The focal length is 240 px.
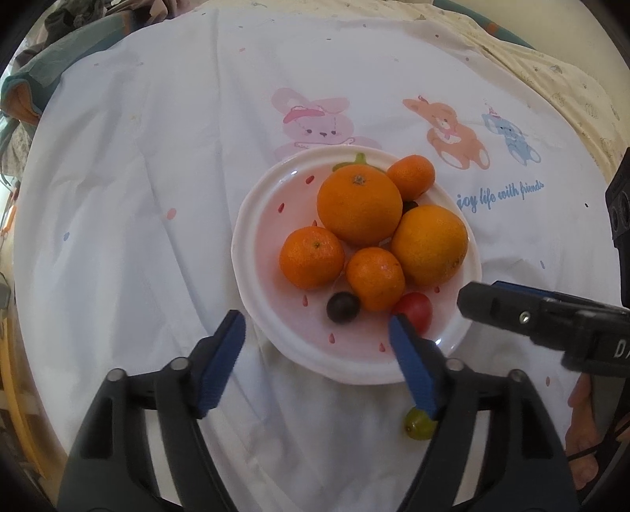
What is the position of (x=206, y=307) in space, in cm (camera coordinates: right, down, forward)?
(-7.5, 3.7, 15.1)

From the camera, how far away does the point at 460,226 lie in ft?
0.509

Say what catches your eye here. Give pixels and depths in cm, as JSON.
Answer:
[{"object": "red cherry tomato", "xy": [415, 309], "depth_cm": 15.0}, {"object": "white plate", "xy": [255, 221], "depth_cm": 17.5}, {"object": "cloth", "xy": [157, 197], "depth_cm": 17.7}, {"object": "dark grape", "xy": [342, 307], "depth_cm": 15.4}]

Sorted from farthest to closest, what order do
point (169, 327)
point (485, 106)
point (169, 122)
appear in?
point (485, 106) > point (169, 122) > point (169, 327)

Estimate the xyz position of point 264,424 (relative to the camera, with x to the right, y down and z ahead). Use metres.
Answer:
(-0.033, 0.109, 0.124)

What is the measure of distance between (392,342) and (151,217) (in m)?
0.199

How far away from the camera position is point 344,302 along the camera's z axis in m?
0.154

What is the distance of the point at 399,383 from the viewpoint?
0.152 m

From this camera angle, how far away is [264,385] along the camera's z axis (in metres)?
0.137

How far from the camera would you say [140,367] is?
11.9cm

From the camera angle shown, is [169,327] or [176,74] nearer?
[169,327]

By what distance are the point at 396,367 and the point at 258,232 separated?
135mm

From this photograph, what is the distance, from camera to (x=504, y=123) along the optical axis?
29.3cm

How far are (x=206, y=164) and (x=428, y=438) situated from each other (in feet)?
0.959

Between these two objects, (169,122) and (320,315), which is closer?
(320,315)

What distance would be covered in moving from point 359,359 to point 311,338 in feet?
0.114

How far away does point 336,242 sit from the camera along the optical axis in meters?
0.162

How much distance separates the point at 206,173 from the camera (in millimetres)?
192
